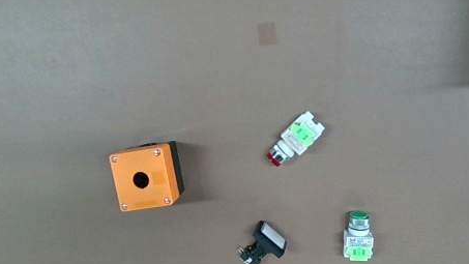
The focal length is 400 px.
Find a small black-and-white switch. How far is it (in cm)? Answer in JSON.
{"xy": [266, 242], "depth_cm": 55.2}
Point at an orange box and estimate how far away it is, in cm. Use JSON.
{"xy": [145, 177], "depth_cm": 52.7}
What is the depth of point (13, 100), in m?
0.57
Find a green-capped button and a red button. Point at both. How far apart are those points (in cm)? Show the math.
Green-capped button: pixel (358, 238), depth ~ 54.9 cm
Red button: pixel (295, 137), depth ~ 53.3 cm
Offset across the image ~ 16.4 cm
Depth offset = 54.9 - 53.3 = 1.6 cm
Total distance = sqrt(offset across the image**2 + depth offset**2) = sqrt(16.4**2 + 1.6**2) = 16.5 cm
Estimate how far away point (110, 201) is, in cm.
59.0
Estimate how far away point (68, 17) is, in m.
0.55
